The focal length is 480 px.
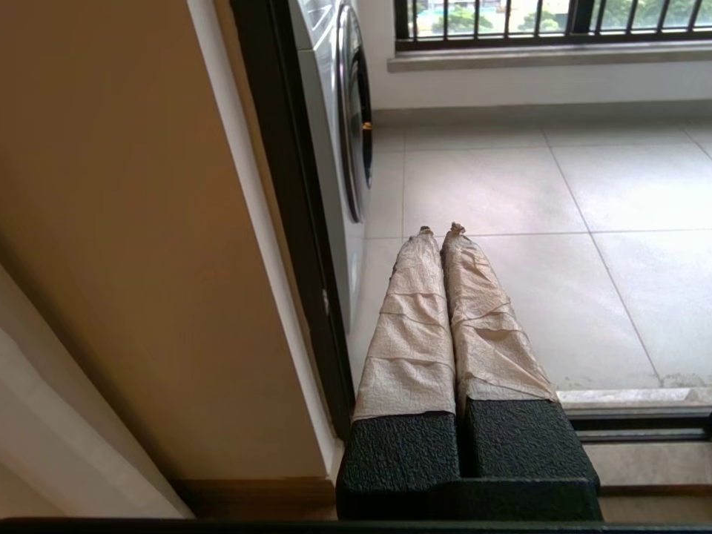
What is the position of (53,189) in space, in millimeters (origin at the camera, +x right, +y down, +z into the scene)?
(-377, -97, 633)

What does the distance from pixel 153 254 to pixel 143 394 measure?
15.29 inches

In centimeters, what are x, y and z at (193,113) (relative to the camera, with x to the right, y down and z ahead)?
(-17.0, -16.1, 52.3)

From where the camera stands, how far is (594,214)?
68.20 inches

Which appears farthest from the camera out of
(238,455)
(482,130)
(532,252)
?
(482,130)

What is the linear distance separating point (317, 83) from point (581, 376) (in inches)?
38.27

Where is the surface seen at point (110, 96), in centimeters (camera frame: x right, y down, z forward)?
(-25.7, -18.0, 52.8)

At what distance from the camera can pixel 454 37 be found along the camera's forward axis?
2.40m

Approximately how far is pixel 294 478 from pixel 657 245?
1376 mm

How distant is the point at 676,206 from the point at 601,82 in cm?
87.0

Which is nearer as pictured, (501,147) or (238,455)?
(238,455)

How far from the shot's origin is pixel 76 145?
58.0 cm

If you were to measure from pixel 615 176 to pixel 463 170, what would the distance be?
0.63m

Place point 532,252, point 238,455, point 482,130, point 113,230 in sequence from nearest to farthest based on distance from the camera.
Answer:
point 113,230 → point 238,455 → point 532,252 → point 482,130

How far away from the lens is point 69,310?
0.81 m

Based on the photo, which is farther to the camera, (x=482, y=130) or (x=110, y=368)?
(x=482, y=130)

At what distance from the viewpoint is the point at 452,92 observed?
95.62 inches

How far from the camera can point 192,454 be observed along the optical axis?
3.511 feet

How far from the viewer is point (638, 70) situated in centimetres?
217.6

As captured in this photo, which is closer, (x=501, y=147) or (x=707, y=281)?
(x=707, y=281)

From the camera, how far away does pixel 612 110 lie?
231.3 centimetres

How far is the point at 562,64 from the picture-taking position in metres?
2.22

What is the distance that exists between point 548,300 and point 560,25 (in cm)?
158.6
